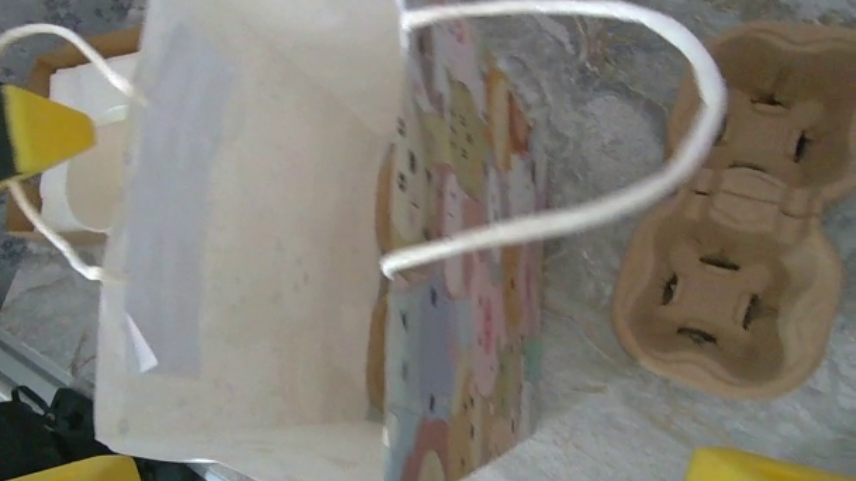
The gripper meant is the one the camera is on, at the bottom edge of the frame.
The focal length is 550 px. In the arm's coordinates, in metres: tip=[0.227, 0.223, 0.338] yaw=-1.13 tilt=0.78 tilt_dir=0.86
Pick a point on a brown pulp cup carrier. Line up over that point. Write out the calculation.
Brown pulp cup carrier: at (725, 298)
Where the gripper would land: (588, 427)
Offset right in the picture ≈ 0.091 m
Offset up in the picture ≈ 0.074 m
Picture right, in the arm's axes = (cos(yaw), sin(yaw)) = (cos(-1.13), sin(-1.13)) = (0.427, -0.904)
Picture up, in the arm's axes = (-sin(yaw), cos(yaw)) = (0.904, 0.427)
Move = offset right × picture right + offset up × picture up = 0.091 × (0.427, -0.904) + 0.074 × (0.904, 0.427) = (0.106, -0.051) m
New position = tip + move = (0.227, 0.223) + (0.106, -0.051) = (0.333, 0.172) m
Length of the move = √(0.106² + (-0.051)²) = 0.118 m
Already lined up (within 0.02 m)? 0.118 ≥ 0.02, so no
